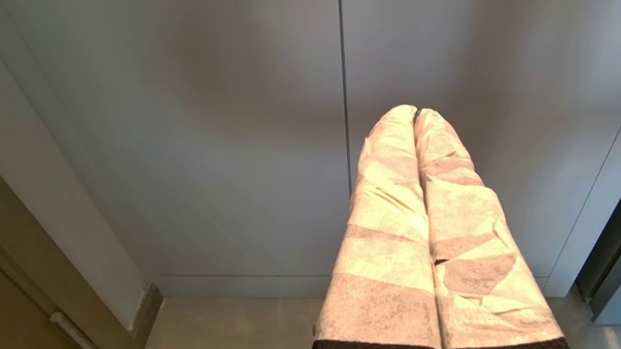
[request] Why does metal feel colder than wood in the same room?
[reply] Metal conducts heat away from your skin faster than wood does.
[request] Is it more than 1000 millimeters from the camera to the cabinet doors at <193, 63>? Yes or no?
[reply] No.
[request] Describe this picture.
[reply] Two gripper fingers wrapped in wrinkled beige tape point toward plain grey panels with a thin vertical seam, above a brownish floor.
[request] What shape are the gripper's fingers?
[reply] They are long and taper to rounded tips.
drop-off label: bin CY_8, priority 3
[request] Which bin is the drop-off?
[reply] Bin CY_8
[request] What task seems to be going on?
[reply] No clear task is visible; the closed gripper is just facing some grey panels.
